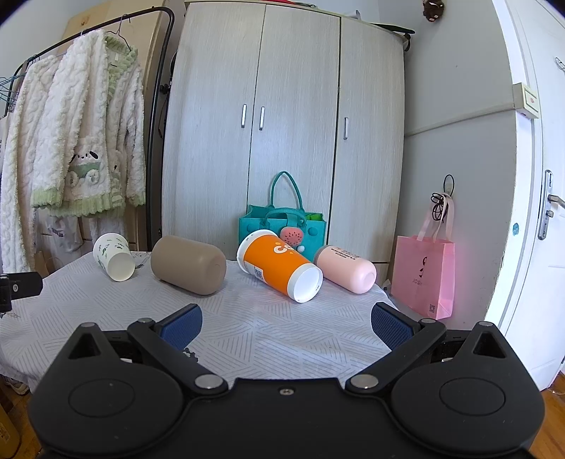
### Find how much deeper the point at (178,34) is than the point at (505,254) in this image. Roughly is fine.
0.43 m

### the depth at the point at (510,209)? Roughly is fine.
0.53 m

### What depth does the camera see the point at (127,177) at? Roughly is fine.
0.89 m

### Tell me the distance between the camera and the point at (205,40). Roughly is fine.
0.82 m

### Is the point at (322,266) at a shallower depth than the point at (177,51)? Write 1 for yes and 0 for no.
1

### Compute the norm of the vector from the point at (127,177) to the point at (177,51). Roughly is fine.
0.58 m

